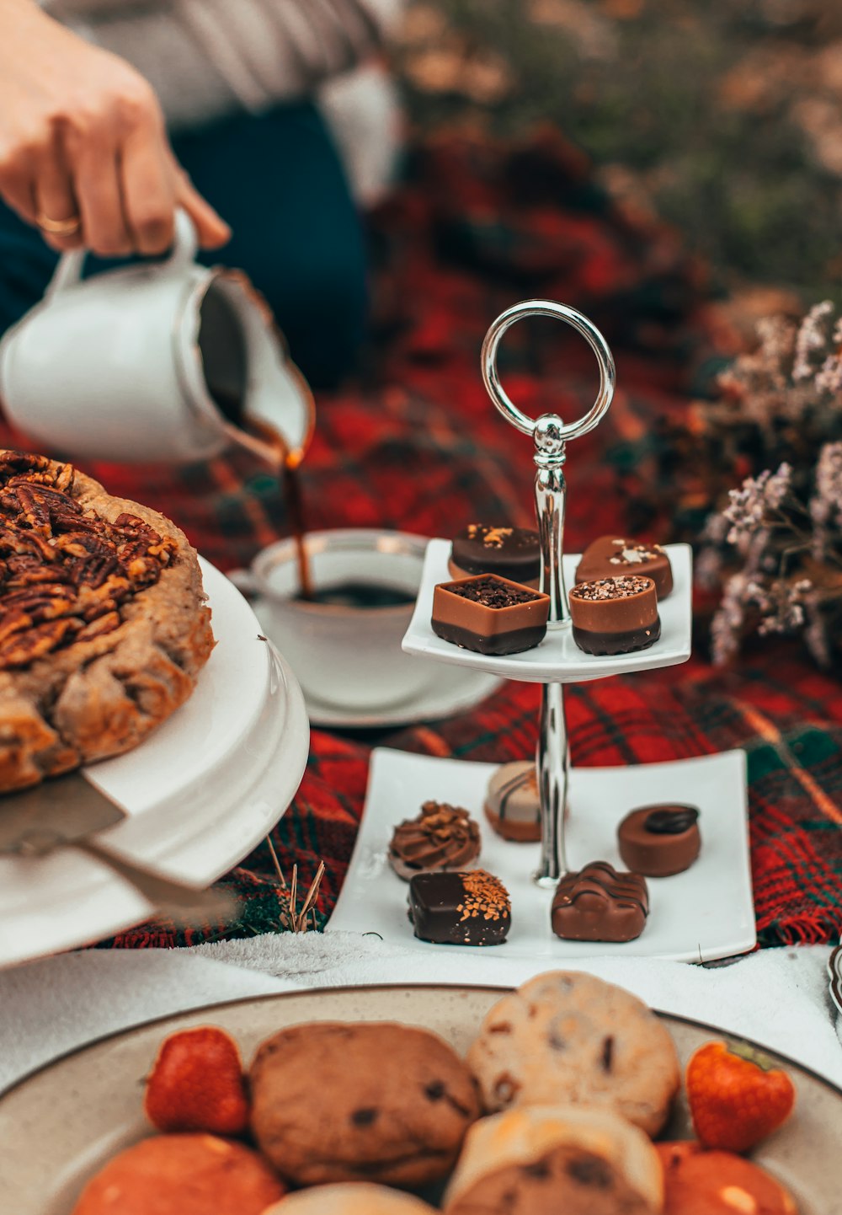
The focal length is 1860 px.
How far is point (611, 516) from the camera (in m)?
1.04
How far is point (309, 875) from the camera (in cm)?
70.0
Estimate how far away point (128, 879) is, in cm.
54.9
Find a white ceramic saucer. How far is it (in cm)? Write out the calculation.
Pixel: (407, 711)
Endpoints: (305, 692), (490, 694)
Size in pixels = √((490 - 305)² + (694 - 692)²) = 185 px
Physical size ≈ 8.4 cm
Depth = focal length × physical size / size in pixels = 1860 × 8.4 / 185 = 84.5 cm
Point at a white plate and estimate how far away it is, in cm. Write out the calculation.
Pixel: (591, 832)
Endpoints: (357, 847), (748, 865)
Size in pixels = √((748 - 357)² + (865 - 847)²) = 391 px
Physical size ≈ 15.2 cm
Depth = focal length × physical size / size in pixels = 1860 × 15.2 / 391 = 72.3 cm
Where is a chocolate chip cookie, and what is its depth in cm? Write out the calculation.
Pixel: (359, 1102)
Endpoints: (253, 1097), (476, 1110)
Size in pixels = √((476 - 253)² + (1110 - 1097)²) = 223 px
Physical size ≈ 6.3 cm
Depth = focal length × physical size / size in pixels = 1860 × 6.3 / 223 = 52.5 cm
